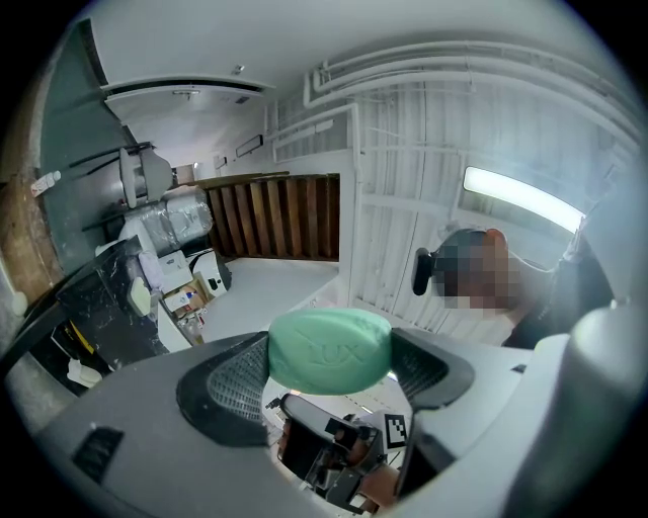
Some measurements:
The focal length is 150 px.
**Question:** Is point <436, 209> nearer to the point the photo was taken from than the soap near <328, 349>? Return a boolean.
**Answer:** False

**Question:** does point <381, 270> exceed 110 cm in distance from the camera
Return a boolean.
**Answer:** True

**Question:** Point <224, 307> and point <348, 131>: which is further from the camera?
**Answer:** point <224, 307>

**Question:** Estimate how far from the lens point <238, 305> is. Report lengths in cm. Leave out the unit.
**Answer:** 164

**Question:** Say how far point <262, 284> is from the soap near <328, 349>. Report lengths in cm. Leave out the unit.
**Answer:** 214

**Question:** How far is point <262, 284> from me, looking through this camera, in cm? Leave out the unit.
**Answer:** 201

